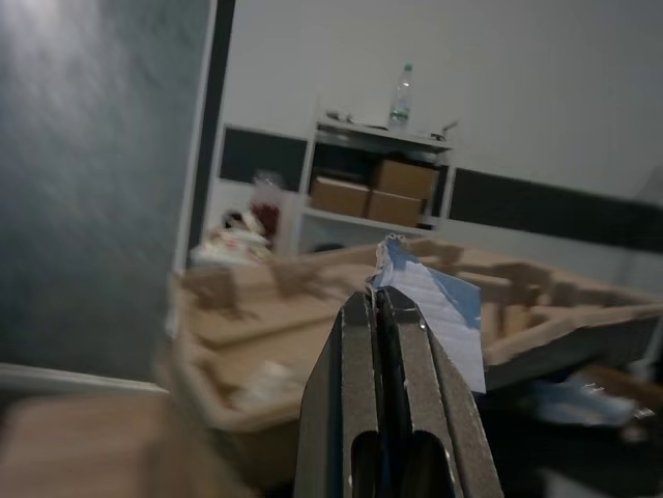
* **sensor-to-surface at (543, 267) distance:** 38 centimetres.
* **far object the surface at (464, 346) vs the surface at (413, 368):** The surface at (464, 346).
* **true distance the surface at (413, 368) to the surface at (543, 267):** 35 centimetres.
* **the surface at (371, 408) distance from viewpoint:** 7 centimetres.
* **the surface at (589, 411) to the surface at (431, 369) dist:** 37 centimetres.
* **additional distance the surface at (589, 411) beyond the surface at (404, 346):** 29 centimetres.
* **spatial distance the surface at (464, 346) to the surface at (371, 408):** 7 centimetres.
